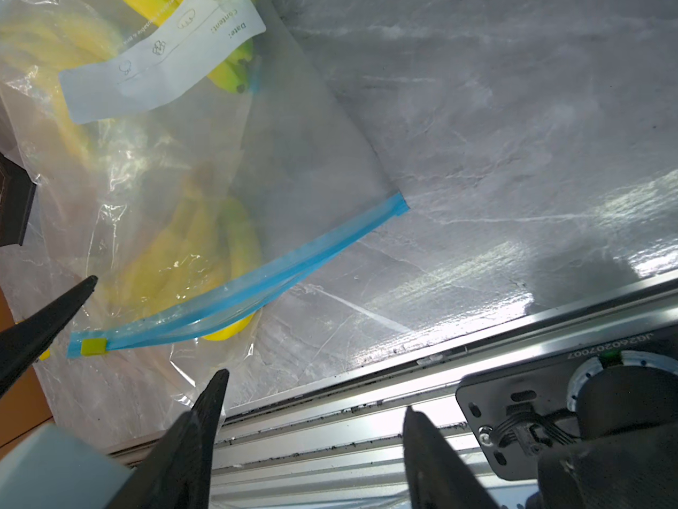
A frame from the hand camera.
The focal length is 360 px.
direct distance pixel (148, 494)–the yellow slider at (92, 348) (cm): 17.5
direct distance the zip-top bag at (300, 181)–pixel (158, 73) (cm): 13.4
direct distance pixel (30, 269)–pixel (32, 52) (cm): 48.8
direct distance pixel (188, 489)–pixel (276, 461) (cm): 36.4
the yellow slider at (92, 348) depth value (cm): 20.3
